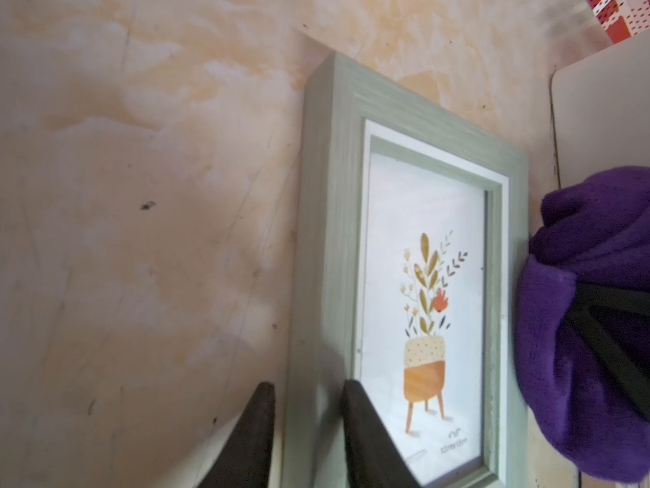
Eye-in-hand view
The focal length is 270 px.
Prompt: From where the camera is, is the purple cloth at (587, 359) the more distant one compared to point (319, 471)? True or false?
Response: True

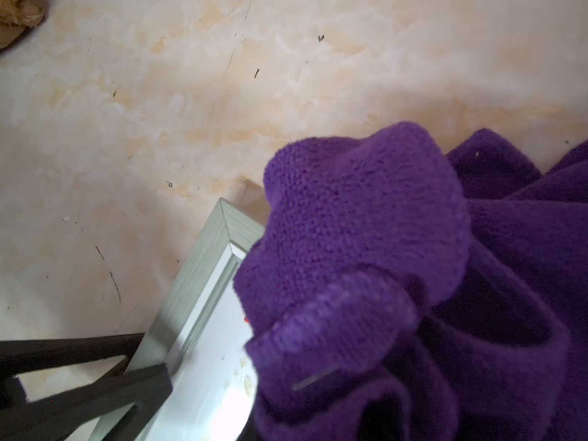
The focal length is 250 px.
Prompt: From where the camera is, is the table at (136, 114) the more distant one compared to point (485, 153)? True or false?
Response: True

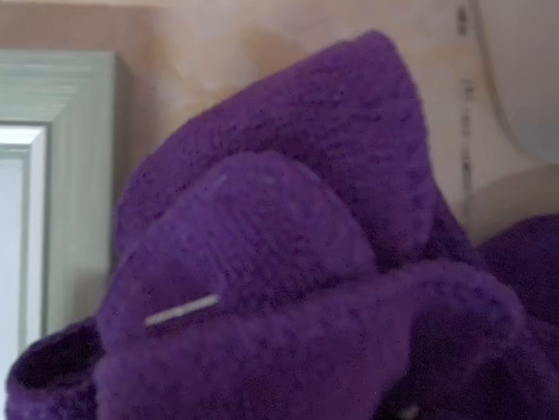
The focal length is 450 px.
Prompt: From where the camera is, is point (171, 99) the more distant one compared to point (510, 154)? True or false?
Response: False

